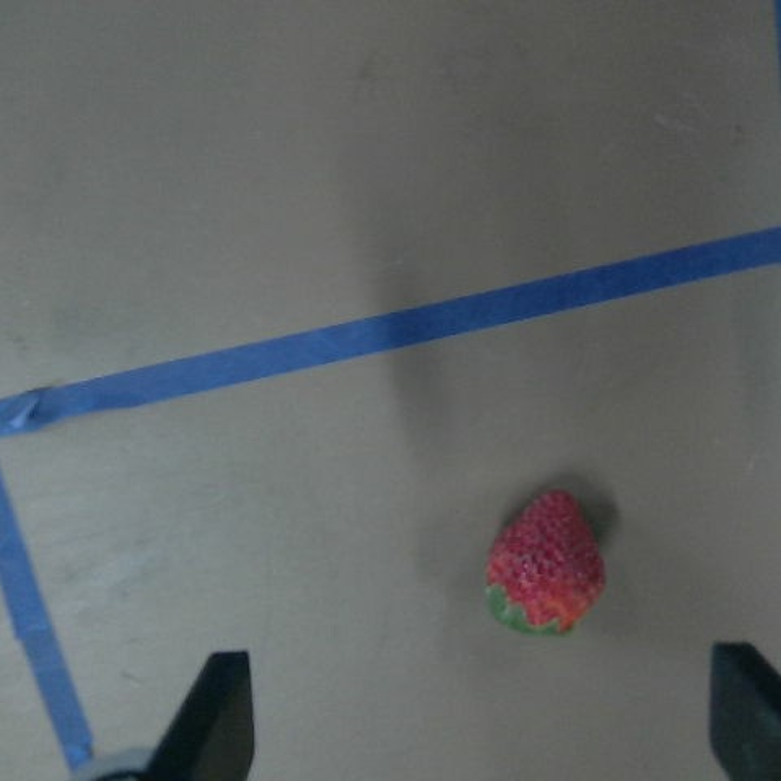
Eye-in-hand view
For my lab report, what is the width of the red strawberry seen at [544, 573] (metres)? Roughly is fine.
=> 0.03 metres
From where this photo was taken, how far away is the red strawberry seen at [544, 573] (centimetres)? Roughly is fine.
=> 20 centimetres
